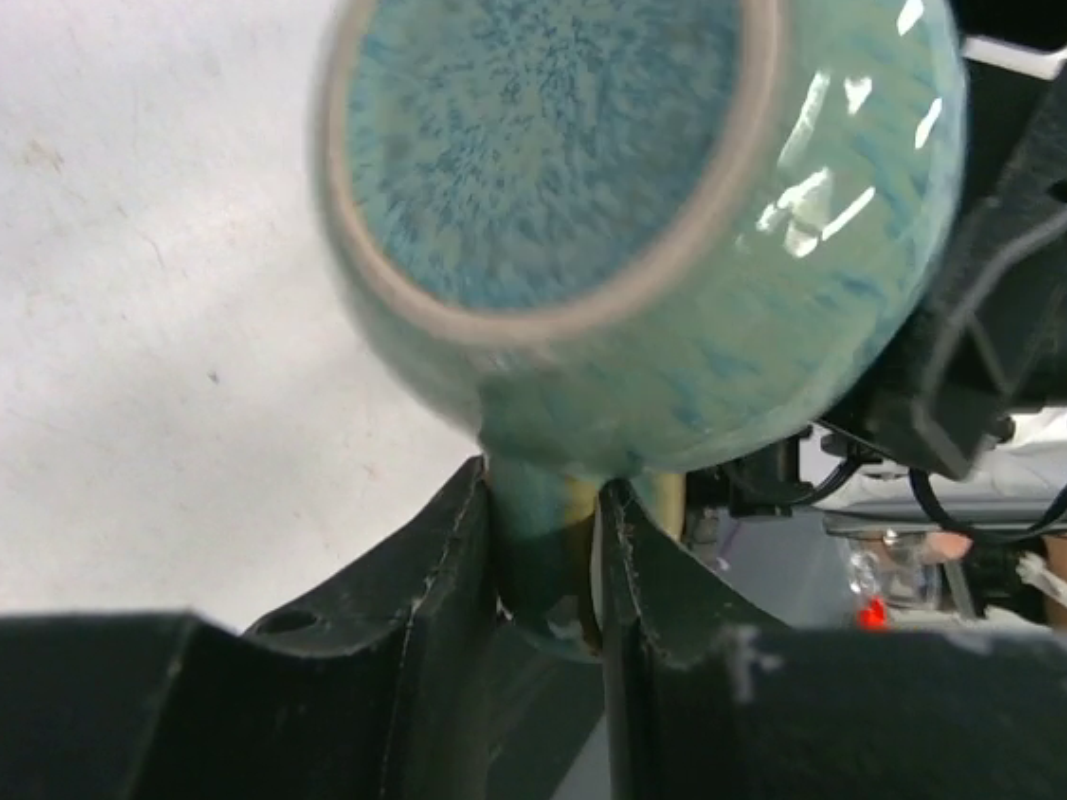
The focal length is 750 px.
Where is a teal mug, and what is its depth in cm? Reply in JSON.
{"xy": [641, 169], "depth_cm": 10.9}
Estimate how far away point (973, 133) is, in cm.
18.6
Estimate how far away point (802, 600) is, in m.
0.874
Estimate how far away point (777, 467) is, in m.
0.595
